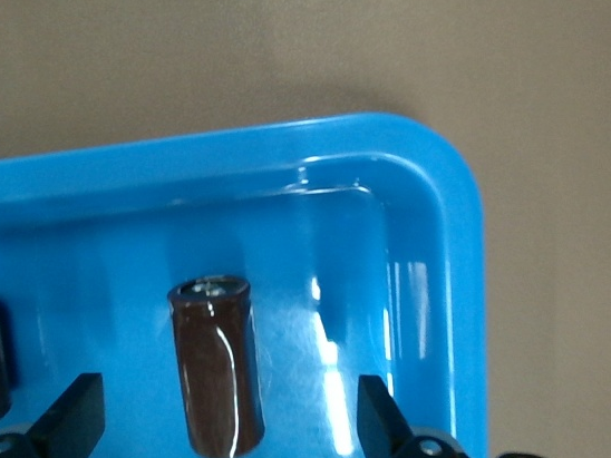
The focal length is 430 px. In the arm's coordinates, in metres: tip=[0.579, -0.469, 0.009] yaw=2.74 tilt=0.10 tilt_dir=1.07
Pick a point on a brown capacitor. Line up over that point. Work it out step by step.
Brown capacitor: pixel (217, 367)
Where the gripper would land: (230, 398)
Offset right in the image ≈ -0.003 m
Offset up in the image ≈ 0.019 m
Image right, in the arm's axes = (cos(yaw), sin(yaw)) = (cos(2.74), sin(2.74)) = (-0.920, 0.391)
Image up, in the arm's axes = (-sin(yaw), cos(yaw)) = (-0.391, -0.920)
Move = offset right × image right + offset up × image up = -0.003 × (-0.920, 0.391) + 0.019 × (-0.391, -0.920) = (-0.005, -0.019) m
Goal = tip + move = (0.579, -0.469) + (-0.005, -0.019) = (0.574, -0.488) m
Length of the move = √((-0.005)² + (-0.019)²) = 0.01965 m
Lined up already (within 0.02 m)? 0.01965 < 0.02, so yes
